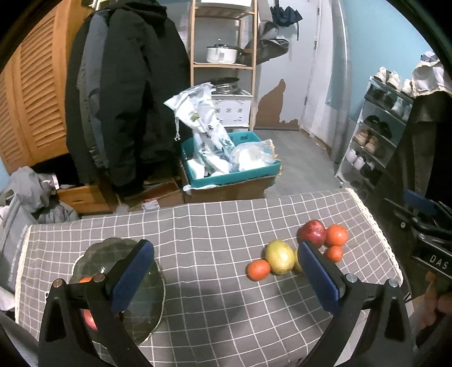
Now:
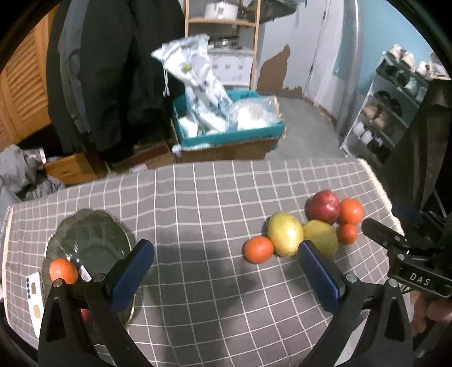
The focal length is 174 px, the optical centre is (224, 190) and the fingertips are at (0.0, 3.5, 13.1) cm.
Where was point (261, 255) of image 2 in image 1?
[260, 273]
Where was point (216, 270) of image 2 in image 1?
[226, 286]
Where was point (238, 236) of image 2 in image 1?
[242, 260]
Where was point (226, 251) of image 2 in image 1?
[233, 272]
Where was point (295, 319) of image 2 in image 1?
[291, 324]
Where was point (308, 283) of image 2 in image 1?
[300, 296]
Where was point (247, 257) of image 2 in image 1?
[250, 276]
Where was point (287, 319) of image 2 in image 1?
[283, 324]
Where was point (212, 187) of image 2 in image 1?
[220, 222]
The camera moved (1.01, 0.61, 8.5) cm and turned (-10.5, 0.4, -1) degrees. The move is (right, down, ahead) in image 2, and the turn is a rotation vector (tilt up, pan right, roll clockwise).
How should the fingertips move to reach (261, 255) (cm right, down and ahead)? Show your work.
Same point in image 1: (260, 273)
Lens distortion: too large to triangulate
Depth ≈ 24.6 cm
Right of the camera ≈ 5.5 cm
Down from the camera ≈ 9.9 cm
From the fingertips = (right, down, depth) - fingertips = (5.5, 9.9, 24.6) - (0.0, 3.5, 13.1) = (5.5, 6.4, 11.5) cm
Between the fingers? no
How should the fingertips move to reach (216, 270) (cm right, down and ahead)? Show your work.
Same point in image 1: (226, 286)
Lens distortion: too large to triangulate
Depth ≈ 25.2 cm
Right of the camera ≈ -1.3 cm
Down from the camera ≈ 12.5 cm
From the fingertips = (right, down, depth) - fingertips = (-1.3, 12.5, 25.2) - (0.0, 3.5, 13.1) = (-1.3, 9.0, 12.1) cm
Between the fingers? no
